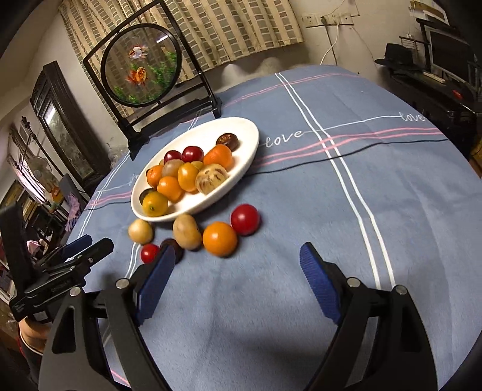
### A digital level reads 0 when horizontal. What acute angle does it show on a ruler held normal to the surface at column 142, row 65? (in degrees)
0

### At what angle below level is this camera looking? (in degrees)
43

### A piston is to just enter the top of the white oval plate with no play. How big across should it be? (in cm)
24.7

